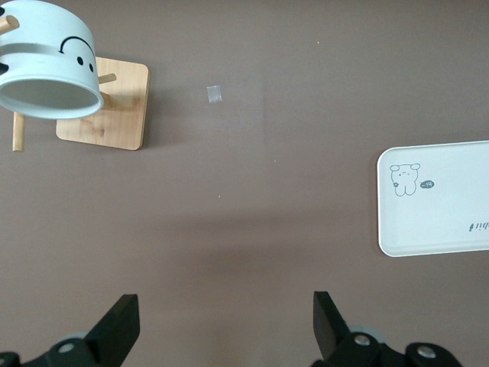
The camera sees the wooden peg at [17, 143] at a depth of 33.0 cm.
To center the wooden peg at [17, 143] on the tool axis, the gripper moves 24.7 cm left and 9.6 cm up.
